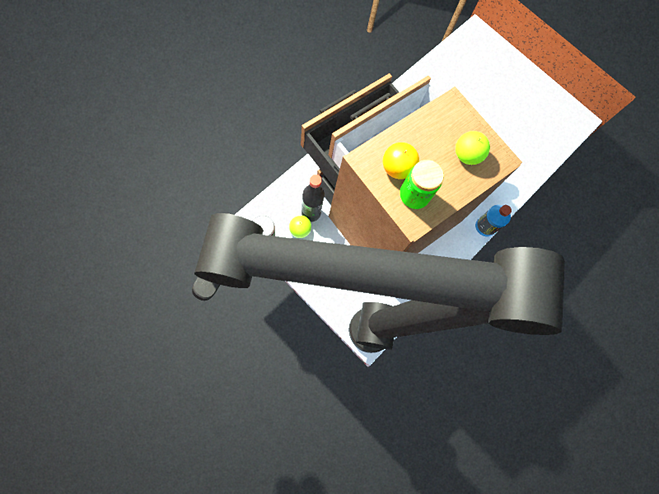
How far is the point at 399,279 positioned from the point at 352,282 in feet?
0.236

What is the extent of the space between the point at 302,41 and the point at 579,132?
4.556ft

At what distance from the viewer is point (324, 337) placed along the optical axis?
75.51 inches

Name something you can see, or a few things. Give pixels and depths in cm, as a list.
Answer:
- bottle (493, 220): 132.9 cm
- jar (422, 184): 91.3 cm

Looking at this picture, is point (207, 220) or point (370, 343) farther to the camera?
point (207, 220)

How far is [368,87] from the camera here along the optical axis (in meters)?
1.258

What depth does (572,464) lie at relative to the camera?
6.098 feet

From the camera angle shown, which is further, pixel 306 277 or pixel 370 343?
pixel 370 343

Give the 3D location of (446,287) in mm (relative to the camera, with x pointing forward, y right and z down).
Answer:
(672, 168, 59)

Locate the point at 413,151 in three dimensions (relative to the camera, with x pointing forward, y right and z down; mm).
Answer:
(980, 177, -199)

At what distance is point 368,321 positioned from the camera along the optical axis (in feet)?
3.863

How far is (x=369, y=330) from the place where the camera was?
116.8cm

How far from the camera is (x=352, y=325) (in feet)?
4.192

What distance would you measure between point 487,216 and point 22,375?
1.774 m

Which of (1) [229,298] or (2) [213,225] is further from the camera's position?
(1) [229,298]

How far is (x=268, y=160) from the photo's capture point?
2.123m

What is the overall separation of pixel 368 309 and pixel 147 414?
1.093m

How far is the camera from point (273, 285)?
6.434ft
